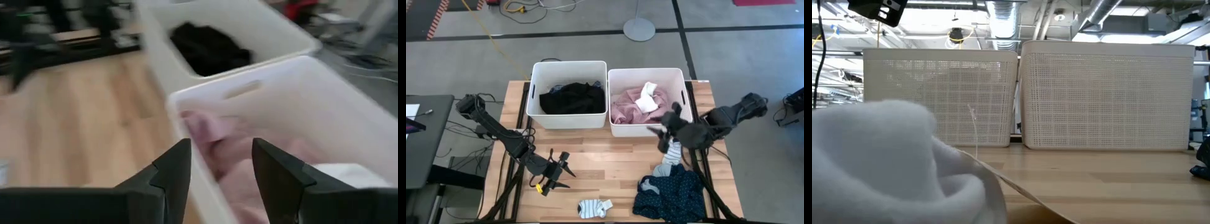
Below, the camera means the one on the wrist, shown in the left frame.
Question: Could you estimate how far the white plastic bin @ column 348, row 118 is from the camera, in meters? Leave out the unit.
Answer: 0.350

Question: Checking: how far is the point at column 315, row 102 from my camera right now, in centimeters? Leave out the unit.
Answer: 39.3

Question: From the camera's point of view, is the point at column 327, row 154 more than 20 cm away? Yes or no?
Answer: yes

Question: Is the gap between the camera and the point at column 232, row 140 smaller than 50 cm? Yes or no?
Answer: yes

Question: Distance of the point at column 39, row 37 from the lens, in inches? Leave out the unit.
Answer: 14.9

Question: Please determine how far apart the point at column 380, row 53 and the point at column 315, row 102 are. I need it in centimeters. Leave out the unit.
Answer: 285.3

